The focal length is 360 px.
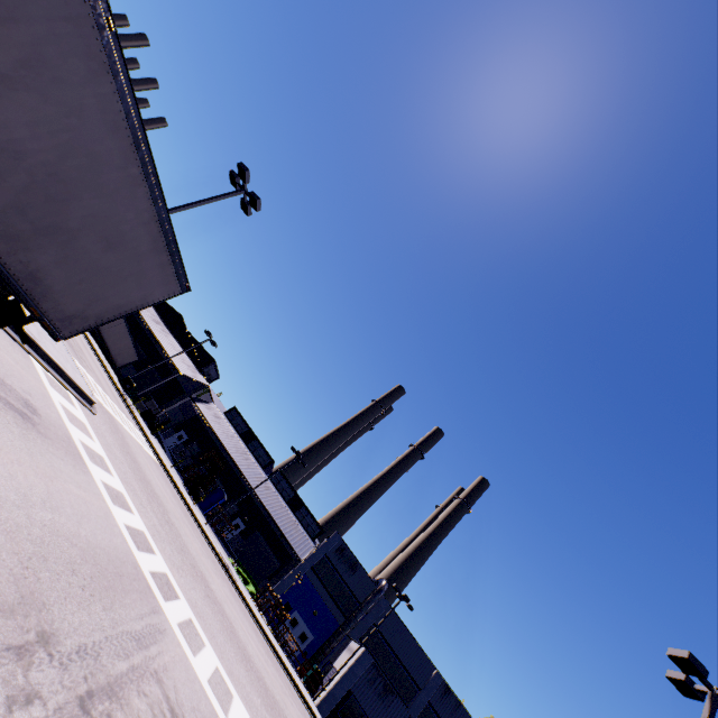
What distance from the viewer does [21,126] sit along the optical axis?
4.77 m

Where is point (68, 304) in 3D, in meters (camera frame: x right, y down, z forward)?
(-5.62, -1.05, 6.96)

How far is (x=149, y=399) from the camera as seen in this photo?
3950 centimetres

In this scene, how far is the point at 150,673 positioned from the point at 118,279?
22.9 ft

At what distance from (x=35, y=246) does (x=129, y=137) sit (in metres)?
2.36

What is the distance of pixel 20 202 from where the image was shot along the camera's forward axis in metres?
5.34

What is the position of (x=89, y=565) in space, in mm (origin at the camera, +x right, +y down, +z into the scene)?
(-4489, 3444, 5973)

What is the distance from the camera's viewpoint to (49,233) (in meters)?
5.89

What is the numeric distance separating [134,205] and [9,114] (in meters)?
1.92

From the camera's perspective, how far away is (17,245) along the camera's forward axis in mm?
5699

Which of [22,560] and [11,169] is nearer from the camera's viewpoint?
[22,560]

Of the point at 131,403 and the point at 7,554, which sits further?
the point at 131,403

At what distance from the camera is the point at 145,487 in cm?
1560

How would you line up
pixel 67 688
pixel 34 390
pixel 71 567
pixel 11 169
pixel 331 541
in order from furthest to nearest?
pixel 331 541 → pixel 34 390 → pixel 71 567 → pixel 11 169 → pixel 67 688

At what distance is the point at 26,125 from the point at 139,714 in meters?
7.99

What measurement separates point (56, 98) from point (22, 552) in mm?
5908

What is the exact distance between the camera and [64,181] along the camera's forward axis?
5512 mm

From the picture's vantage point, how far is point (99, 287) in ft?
23.4

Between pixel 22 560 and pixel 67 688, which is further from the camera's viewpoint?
pixel 22 560

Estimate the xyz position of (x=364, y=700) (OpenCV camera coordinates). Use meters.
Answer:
(0.38, 25.86, 27.17)

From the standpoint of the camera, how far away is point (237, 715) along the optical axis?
869 cm

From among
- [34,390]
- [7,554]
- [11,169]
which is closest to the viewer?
[7,554]

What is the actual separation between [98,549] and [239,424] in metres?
50.1
